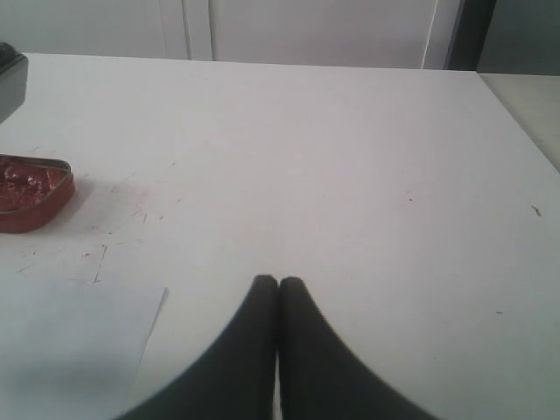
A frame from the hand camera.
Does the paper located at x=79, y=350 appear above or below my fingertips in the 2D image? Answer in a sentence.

The paper located at x=79, y=350 appears below the fingertips in the 2D image.

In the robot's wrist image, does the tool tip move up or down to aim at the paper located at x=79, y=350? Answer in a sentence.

I'd say down.

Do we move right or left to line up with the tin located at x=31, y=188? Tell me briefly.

The tin located at x=31, y=188? left.

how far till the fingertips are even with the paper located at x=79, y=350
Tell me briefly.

Around 13.3 cm to go.

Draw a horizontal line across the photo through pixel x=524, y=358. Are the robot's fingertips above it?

Yes.

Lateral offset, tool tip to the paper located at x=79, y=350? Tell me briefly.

13.0 cm left, more or less.

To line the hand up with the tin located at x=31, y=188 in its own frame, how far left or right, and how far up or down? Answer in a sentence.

You'd move 22.3 cm left and 6.3 cm down.

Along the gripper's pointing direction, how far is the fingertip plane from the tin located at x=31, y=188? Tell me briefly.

Approximately 27.5 cm.

